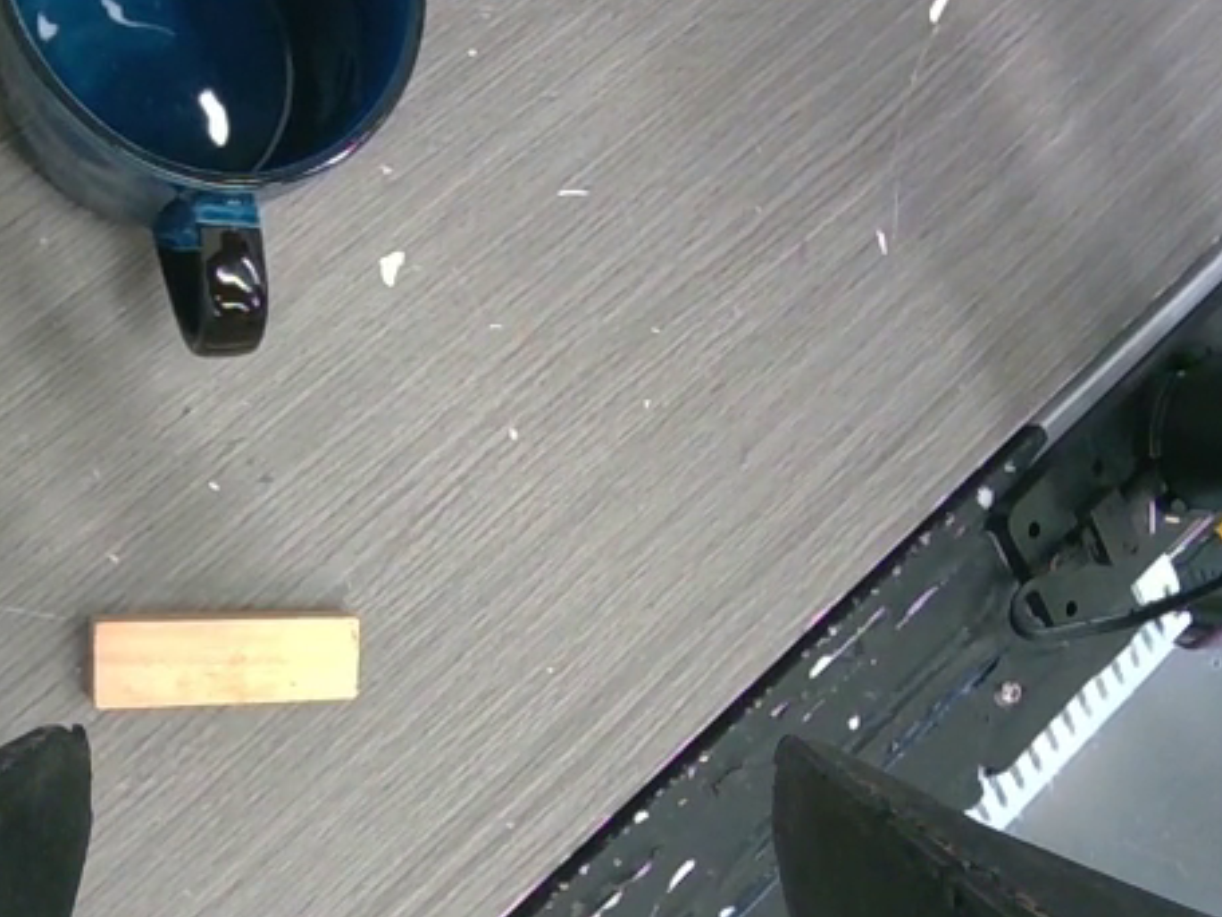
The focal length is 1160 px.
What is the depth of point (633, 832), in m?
0.40
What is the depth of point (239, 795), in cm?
34.7
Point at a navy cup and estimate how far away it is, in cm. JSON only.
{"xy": [207, 73], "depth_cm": 30.9}
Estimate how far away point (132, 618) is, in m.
0.32
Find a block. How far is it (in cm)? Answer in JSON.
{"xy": [167, 658], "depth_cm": 31.9}
